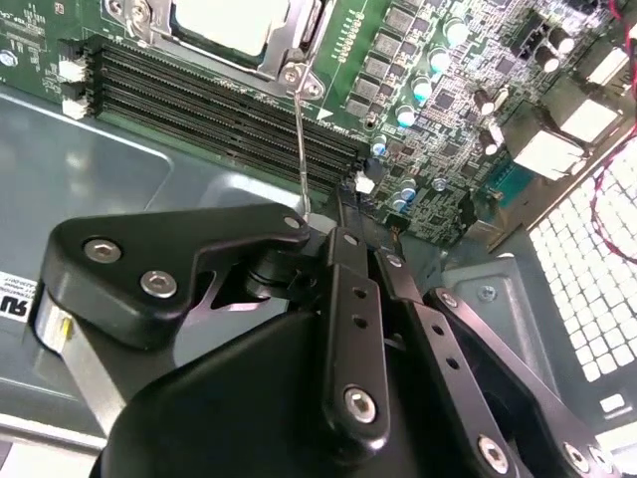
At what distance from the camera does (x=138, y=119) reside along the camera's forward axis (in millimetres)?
207

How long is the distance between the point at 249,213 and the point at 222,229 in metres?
0.013

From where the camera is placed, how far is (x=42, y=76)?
7.85 inches

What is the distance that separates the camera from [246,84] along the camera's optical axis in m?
0.189

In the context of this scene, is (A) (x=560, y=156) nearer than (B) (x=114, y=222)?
No

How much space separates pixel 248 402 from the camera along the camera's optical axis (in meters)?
0.062

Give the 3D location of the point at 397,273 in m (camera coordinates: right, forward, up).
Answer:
(0.024, 0.117, -0.011)

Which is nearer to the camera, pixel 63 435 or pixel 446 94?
pixel 63 435

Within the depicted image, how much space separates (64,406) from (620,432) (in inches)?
6.76

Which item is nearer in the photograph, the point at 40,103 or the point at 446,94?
the point at 446,94

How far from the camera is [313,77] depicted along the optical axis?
182mm

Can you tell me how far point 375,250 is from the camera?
0.127 meters

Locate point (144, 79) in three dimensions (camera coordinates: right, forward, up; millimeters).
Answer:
(-84, 191, 77)

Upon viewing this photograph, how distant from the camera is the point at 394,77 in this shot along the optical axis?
0.179 metres

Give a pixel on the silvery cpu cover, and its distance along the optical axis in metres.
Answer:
[296, 48], 0.173 metres

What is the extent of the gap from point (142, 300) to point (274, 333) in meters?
0.026

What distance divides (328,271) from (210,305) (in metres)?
0.031

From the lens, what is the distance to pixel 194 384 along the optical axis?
2.39 inches
